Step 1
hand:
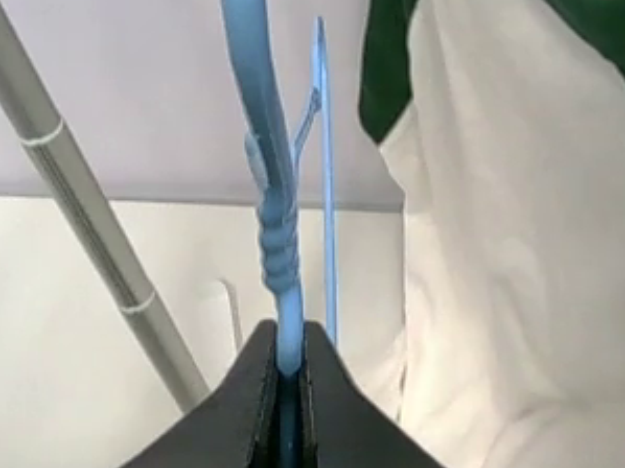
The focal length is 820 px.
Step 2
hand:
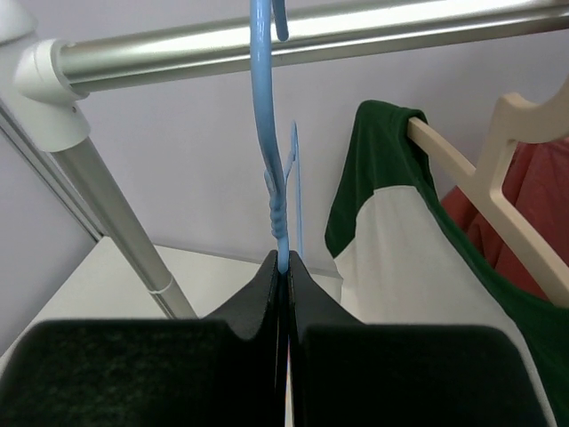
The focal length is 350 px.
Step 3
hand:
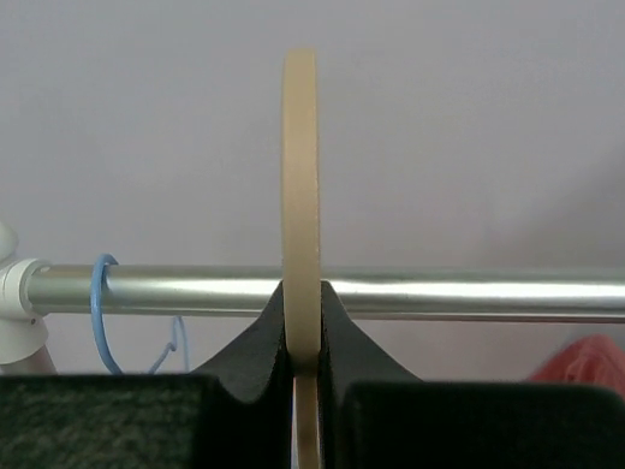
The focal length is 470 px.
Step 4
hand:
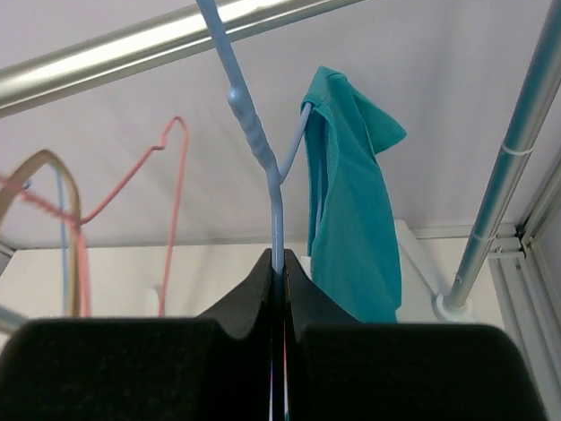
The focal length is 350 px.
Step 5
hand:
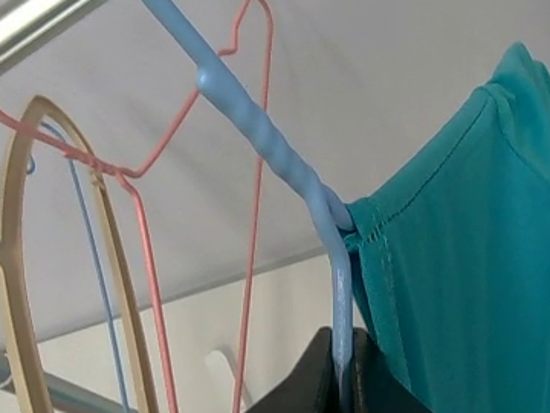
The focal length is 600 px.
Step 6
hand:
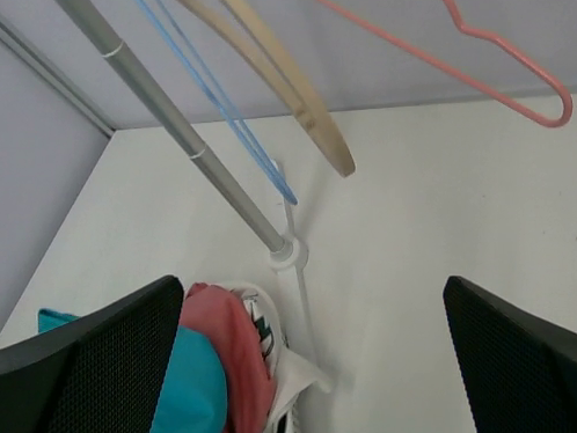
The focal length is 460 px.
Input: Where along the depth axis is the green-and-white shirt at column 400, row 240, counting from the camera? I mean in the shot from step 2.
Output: 0.330 m
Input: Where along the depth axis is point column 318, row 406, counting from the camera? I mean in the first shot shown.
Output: 0.105 m
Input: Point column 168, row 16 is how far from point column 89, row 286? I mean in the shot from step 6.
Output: 0.477 m
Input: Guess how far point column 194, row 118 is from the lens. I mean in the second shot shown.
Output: 0.528 m
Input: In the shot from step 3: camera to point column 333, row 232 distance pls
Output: 0.481 m
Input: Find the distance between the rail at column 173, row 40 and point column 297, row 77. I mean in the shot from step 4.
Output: 0.298 m
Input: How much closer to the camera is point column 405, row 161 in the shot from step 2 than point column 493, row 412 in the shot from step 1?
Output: 0.333 m
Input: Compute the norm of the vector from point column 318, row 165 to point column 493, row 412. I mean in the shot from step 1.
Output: 0.290 m
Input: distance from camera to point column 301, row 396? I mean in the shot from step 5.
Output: 0.098 m
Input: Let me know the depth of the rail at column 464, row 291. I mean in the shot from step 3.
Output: 0.162 m
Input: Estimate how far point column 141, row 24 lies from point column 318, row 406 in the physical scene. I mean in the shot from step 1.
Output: 0.635 m
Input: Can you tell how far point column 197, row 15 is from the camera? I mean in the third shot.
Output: 0.425 m
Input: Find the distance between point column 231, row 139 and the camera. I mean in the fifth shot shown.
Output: 0.668 m
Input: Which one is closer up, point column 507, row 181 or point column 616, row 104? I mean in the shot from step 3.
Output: Point column 616, row 104
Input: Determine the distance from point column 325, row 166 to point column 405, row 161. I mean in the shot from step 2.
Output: 0.254 m
